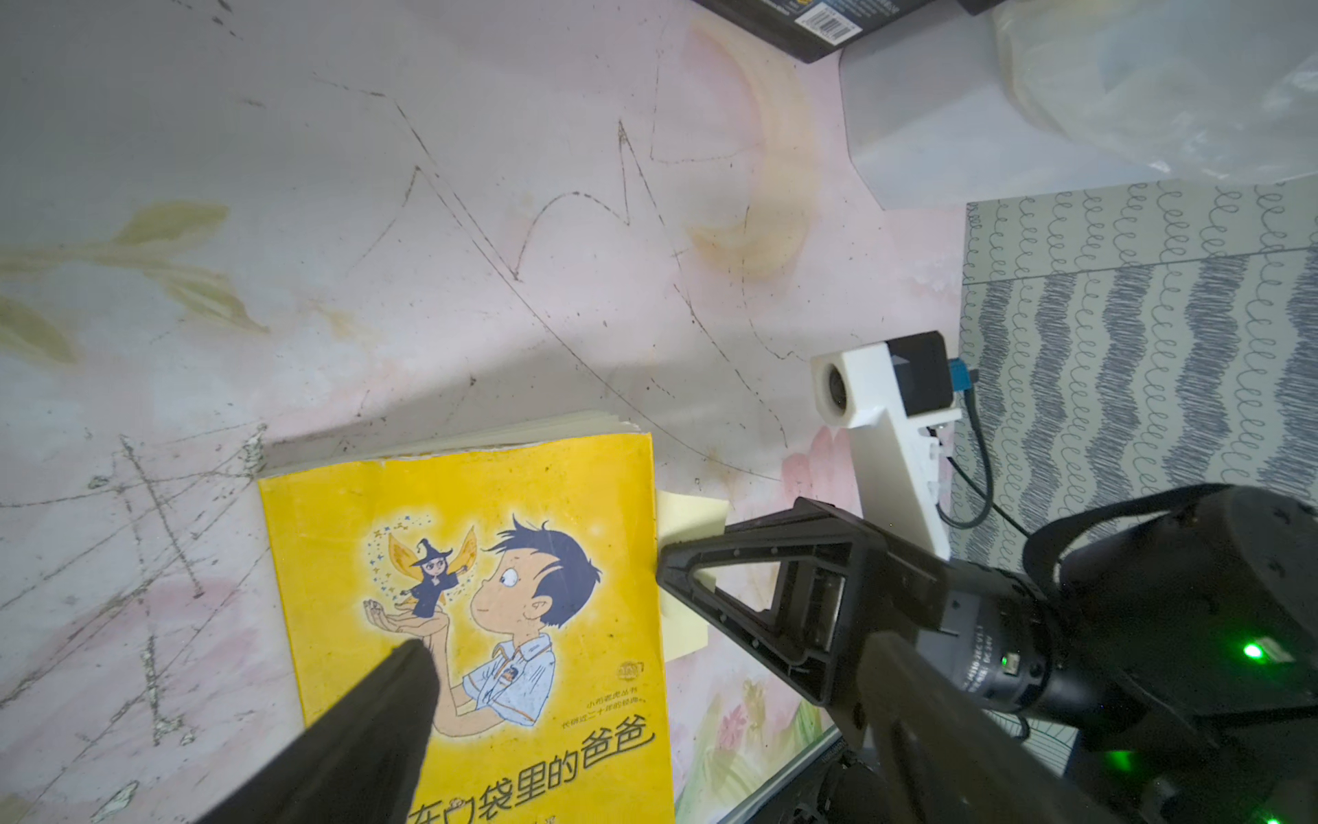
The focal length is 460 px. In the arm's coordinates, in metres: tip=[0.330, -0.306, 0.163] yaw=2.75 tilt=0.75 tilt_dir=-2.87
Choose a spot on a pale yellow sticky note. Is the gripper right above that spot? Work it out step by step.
Pale yellow sticky note: pixel (692, 516)
Where the gripper would land: (495, 535)
Gap right in the image ≈ 0.088 m
Gap up in the image ≈ -0.005 m (measured parallel to the ground, though from here the point appears above the landing spot)
Image right, in the arm's axes = (cos(yaw), sin(yaw)) = (cos(2.75), sin(2.75)) = (-0.924, 0.382)
Image up, in the arm's axes = (-sin(yaw), cos(yaw)) = (-0.382, -0.924)
Move = gap right × image right + gap up × image up = 0.088 × (-0.924, 0.382) + (-0.005) × (-0.382, -0.924) = (-0.079, 0.038) m
Goal = tip + move = (0.330, -0.306) + (-0.079, 0.038) = (0.251, -0.268) m
Distance to move = √((-0.079)² + 0.038²) = 0.088 m
Lined up (within 0.02 m)? 0.088 ≥ 0.02, so no
